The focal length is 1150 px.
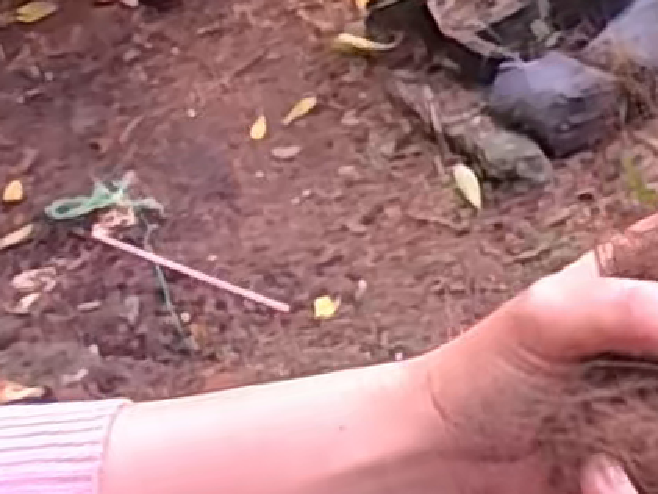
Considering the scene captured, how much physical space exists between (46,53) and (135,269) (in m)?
0.358

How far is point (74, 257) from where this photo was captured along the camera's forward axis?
3.857 feet

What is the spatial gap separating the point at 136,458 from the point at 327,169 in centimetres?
91.4

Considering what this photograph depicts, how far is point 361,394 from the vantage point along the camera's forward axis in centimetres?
34.1

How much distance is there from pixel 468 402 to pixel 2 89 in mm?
1135

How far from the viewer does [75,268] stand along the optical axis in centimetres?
116.7

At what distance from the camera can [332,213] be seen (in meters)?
1.220

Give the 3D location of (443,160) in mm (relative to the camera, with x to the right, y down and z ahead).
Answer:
(119, -90, 1199)

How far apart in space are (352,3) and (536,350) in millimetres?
1104

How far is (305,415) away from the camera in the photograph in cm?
34.7

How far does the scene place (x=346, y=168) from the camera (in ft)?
4.115

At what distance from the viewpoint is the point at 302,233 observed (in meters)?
1.207

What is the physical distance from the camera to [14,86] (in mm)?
1351

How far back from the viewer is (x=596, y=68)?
116.3cm

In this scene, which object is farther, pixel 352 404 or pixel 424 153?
pixel 424 153

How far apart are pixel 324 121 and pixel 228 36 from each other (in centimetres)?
18.3

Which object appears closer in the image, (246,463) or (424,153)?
(246,463)

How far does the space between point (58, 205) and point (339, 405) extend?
2.980ft

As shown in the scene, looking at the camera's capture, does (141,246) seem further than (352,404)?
Yes

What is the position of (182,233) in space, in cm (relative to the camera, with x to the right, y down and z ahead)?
(-15.4, -1.4, 121.3)

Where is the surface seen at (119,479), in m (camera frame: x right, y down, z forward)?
(-0.065, 0.072, 0.357)
